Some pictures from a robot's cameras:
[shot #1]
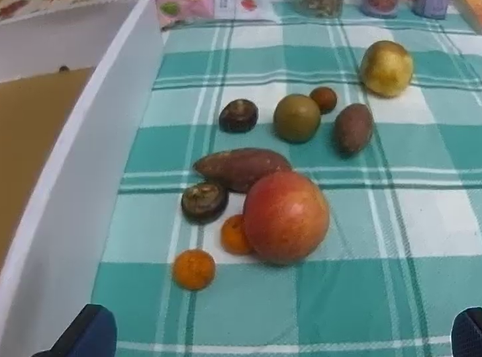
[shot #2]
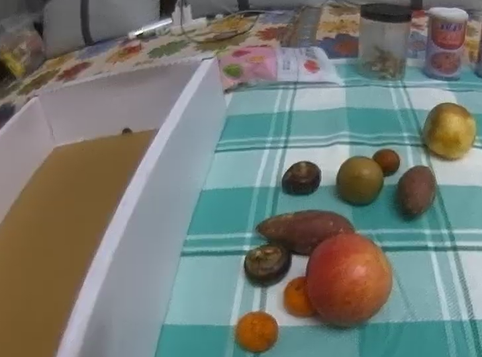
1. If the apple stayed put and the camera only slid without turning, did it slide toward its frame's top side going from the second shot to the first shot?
No
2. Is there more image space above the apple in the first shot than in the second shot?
No
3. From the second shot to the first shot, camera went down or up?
Down
